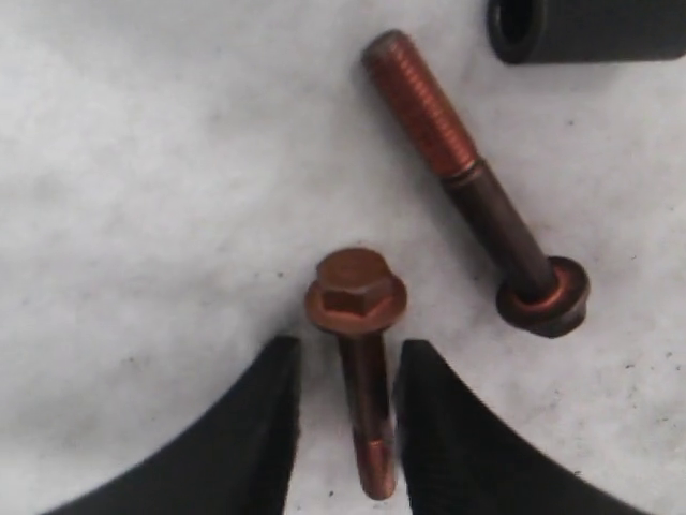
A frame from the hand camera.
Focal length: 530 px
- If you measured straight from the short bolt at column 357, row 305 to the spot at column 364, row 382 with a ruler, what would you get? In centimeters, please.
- The segment joining the short bolt at column 357, row 305 and the spot at column 364, row 382 has a length of 2.6 cm.
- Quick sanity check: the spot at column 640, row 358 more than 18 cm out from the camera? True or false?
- False.
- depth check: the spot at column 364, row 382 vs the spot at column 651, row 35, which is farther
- Looking at the spot at column 364, row 382 and the spot at column 651, row 35, the one further back is the spot at column 364, row 382.
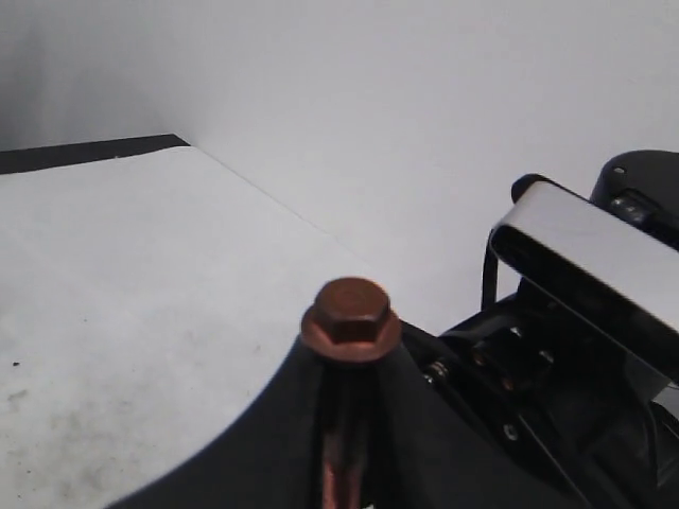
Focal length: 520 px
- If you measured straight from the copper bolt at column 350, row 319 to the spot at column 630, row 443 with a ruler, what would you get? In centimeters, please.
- The segment joining the copper bolt at column 350, row 319 and the spot at column 630, row 443 has a length of 13.8 cm.
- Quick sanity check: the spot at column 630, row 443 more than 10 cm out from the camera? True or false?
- True.
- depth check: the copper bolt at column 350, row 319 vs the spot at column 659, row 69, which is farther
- Looking at the copper bolt at column 350, row 319 and the spot at column 659, row 69, the one further back is the spot at column 659, row 69.
